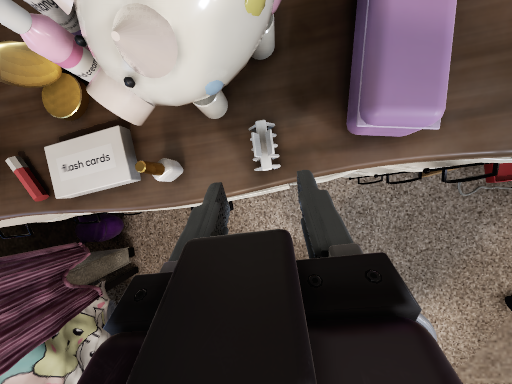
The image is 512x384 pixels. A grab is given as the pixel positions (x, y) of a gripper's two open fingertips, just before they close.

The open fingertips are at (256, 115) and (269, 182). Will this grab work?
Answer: Yes

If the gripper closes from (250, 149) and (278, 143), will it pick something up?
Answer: Yes

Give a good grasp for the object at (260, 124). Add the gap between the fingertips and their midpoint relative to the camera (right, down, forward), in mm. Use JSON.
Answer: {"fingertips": [[243, 152], [287, 144]], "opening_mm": 52, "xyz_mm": [11, -51, 235]}

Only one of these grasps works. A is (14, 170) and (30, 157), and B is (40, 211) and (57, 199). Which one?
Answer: A

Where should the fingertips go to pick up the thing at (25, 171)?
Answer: [[17, 189], [46, 165]]

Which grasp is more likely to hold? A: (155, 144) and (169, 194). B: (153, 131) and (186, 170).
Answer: A

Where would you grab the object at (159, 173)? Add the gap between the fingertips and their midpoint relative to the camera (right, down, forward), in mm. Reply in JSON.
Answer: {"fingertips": [[144, 181], [175, 157]], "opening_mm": 46, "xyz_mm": [-107, -25, 223]}

